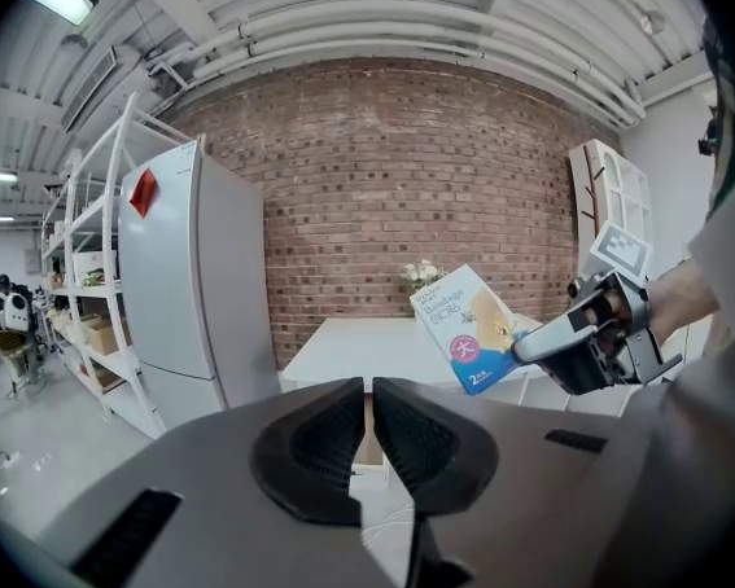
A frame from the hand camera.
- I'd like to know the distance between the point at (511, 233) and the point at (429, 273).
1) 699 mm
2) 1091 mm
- 1)
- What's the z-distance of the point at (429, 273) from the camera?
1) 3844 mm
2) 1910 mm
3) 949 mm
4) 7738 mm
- 3)
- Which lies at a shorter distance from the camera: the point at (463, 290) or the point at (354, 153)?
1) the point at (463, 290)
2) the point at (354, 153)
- 1)
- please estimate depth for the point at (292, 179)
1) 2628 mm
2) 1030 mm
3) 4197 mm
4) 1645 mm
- 2)
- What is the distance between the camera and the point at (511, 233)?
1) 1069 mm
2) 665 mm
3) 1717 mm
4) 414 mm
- 1)
